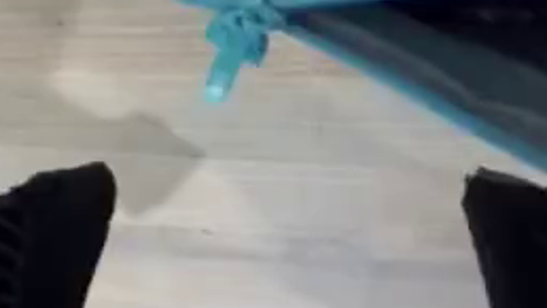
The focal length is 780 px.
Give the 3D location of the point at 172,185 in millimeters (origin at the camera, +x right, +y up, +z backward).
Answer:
(-48, -15, -372)

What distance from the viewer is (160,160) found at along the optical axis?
1.192ft

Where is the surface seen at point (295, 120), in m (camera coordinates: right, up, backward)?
(0.010, 0.015, -0.333)

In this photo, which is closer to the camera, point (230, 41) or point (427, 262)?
point (230, 41)

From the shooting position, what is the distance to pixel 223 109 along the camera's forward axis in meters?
0.337

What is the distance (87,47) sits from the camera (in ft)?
1.085

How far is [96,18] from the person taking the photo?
0.320 meters

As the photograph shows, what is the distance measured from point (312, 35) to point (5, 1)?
17.9 cm

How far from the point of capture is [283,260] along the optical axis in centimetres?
38.9

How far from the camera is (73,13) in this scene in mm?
321

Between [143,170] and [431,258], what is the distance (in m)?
0.143

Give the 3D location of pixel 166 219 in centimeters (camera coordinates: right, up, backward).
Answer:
(-5.3, -3.3, -38.8)

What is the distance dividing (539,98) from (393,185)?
0.136 m

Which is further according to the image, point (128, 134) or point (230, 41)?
point (128, 134)

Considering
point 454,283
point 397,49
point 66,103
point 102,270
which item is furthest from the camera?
point 102,270

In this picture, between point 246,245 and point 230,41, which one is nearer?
point 230,41

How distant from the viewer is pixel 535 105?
21.1 cm

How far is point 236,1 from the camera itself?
19.4 cm

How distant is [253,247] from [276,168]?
2.14 inches

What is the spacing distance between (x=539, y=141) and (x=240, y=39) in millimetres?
84

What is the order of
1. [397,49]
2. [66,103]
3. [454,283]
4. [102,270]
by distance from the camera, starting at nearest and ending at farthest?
1. [397,49]
2. [66,103]
3. [454,283]
4. [102,270]

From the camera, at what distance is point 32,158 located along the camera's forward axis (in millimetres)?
379

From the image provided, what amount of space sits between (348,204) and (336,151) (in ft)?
0.103
